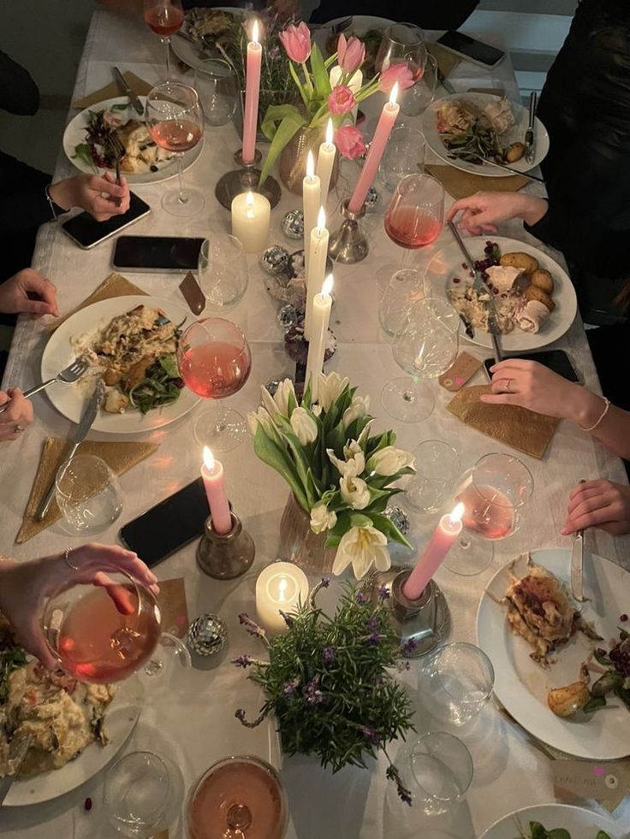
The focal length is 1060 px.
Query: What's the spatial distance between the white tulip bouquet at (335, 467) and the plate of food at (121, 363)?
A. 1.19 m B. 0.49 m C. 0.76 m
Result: B. 0.49 m
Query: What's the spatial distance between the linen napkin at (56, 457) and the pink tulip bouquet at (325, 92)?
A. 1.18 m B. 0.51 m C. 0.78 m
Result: C. 0.78 m
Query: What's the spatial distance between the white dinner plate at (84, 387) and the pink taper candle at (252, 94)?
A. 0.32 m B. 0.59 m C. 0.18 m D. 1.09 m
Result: B. 0.59 m
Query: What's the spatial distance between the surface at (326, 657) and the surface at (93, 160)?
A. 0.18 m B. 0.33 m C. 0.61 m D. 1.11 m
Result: D. 1.11 m
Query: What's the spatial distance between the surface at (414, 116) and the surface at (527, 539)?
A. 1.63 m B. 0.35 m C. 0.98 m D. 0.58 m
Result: C. 0.98 m
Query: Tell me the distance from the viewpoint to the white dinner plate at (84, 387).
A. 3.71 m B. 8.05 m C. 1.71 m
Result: C. 1.71 m
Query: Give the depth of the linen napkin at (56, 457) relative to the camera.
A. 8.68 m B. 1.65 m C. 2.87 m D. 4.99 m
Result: B. 1.65 m
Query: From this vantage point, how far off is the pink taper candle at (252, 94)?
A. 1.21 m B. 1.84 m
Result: B. 1.84 m
